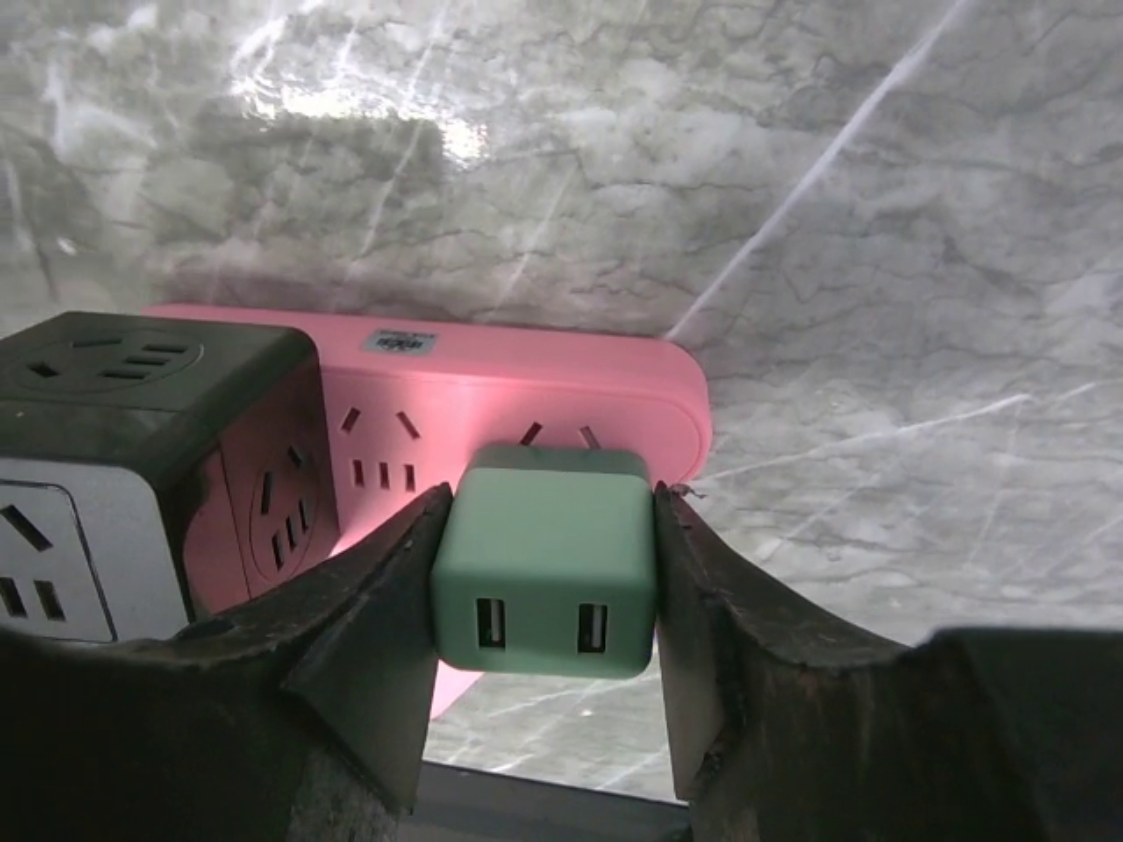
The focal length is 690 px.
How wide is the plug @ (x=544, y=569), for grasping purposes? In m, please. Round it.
0.04
